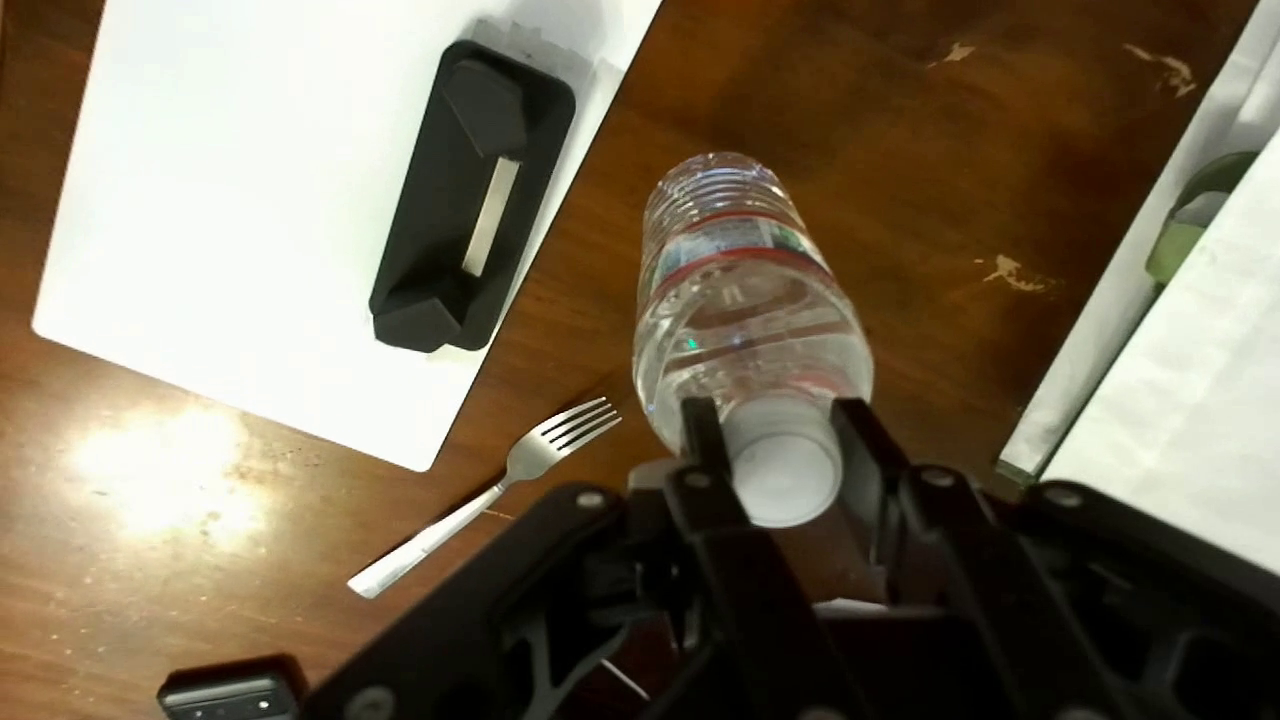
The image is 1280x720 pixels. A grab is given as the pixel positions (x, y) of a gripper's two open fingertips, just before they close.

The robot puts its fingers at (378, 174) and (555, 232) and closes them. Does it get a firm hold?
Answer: Yes

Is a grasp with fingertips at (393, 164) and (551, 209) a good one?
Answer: Yes

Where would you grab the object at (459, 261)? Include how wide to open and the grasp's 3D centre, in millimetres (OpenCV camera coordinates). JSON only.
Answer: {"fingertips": [[383, 168], [552, 231]], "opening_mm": 82, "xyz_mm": [-83, -78, 350]}

